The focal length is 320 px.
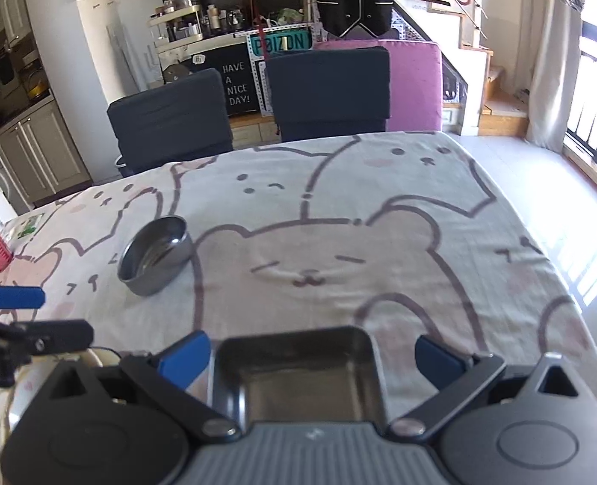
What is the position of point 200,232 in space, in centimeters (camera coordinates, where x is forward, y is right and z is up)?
(45.5, -14.5, 1.6)

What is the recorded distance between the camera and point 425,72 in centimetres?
160.1

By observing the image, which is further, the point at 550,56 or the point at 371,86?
the point at 550,56

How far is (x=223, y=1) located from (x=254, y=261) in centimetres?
205.9

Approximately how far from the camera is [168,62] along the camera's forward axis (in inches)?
69.99

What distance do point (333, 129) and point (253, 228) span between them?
28.64 inches

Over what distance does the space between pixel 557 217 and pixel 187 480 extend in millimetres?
2052

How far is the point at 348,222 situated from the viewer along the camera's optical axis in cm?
42.7

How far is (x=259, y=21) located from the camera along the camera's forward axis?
1.656 metres

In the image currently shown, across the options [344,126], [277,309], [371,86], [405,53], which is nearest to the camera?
[277,309]

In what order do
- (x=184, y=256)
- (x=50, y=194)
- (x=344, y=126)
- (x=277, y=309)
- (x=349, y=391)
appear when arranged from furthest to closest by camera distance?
(x=50, y=194) → (x=344, y=126) → (x=184, y=256) → (x=277, y=309) → (x=349, y=391)

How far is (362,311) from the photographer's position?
0.324m

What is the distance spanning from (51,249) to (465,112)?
2495 millimetres

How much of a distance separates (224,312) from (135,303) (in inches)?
5.27

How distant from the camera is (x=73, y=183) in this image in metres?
2.231

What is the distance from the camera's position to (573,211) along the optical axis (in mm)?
1423

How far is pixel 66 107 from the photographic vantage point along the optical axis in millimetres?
1737

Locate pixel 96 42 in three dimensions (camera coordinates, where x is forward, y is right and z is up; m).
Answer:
(1.541, -1.411, 1.402)

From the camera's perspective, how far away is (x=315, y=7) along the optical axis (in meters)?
1.527

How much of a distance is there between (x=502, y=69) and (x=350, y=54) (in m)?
2.302

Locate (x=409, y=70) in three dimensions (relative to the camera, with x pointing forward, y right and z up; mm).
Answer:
(1595, 632, 1023)

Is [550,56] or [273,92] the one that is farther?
[550,56]

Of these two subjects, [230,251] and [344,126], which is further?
[344,126]
